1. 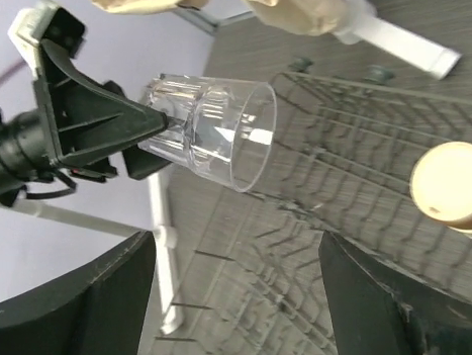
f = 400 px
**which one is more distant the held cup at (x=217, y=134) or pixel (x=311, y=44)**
pixel (x=311, y=44)

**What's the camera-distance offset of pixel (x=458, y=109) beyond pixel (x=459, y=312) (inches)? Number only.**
10.6

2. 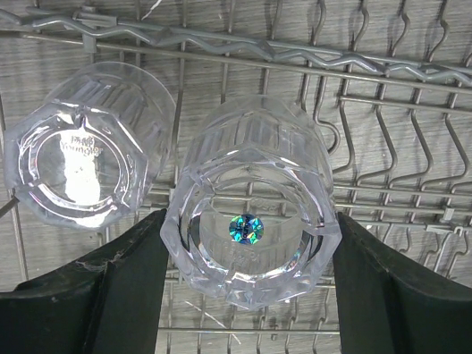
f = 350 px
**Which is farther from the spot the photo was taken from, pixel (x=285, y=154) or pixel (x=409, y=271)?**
pixel (x=285, y=154)

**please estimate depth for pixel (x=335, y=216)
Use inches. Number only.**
5.1

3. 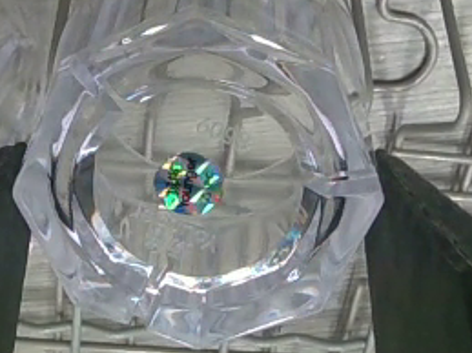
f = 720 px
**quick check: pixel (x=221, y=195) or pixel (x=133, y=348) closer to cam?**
pixel (x=221, y=195)

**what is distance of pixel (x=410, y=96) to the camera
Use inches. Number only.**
9.9

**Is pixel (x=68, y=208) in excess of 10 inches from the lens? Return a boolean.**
False

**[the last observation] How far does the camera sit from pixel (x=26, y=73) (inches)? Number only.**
7.0

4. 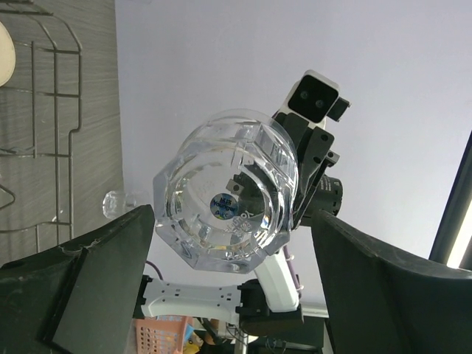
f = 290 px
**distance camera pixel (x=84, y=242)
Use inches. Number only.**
3.6

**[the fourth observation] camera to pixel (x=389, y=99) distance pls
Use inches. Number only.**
28.7

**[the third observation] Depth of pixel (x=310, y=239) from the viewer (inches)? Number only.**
5.5

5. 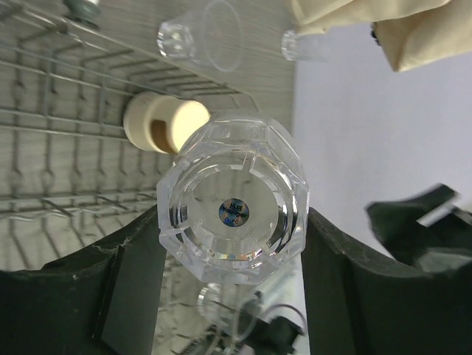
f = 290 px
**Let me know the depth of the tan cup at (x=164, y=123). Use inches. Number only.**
12.6

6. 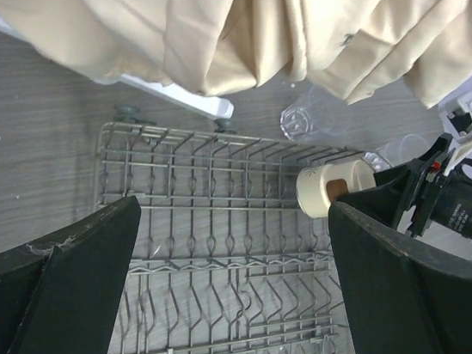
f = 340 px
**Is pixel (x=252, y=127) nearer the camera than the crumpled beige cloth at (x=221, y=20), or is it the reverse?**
crumpled beige cloth at (x=221, y=20)

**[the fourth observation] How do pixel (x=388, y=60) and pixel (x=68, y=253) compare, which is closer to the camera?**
pixel (x=68, y=253)

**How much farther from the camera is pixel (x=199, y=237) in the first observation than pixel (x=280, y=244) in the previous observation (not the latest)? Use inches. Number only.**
23.5

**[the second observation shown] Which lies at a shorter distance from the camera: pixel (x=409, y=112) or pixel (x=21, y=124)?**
pixel (x=21, y=124)

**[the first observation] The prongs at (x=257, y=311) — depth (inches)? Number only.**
21.9

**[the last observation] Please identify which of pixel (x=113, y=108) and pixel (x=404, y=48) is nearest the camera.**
pixel (x=404, y=48)

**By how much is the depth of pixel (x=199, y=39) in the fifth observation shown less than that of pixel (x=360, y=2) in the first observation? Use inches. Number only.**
5.9

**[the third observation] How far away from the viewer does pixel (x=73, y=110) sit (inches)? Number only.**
5.0

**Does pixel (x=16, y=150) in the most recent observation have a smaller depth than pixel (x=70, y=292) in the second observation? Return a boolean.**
False

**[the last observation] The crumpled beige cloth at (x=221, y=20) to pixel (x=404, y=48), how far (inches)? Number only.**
5.2

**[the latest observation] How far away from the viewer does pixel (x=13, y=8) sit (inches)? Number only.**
11.0

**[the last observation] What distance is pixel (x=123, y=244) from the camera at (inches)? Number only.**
5.1

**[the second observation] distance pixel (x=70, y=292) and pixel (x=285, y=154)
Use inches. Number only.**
3.4

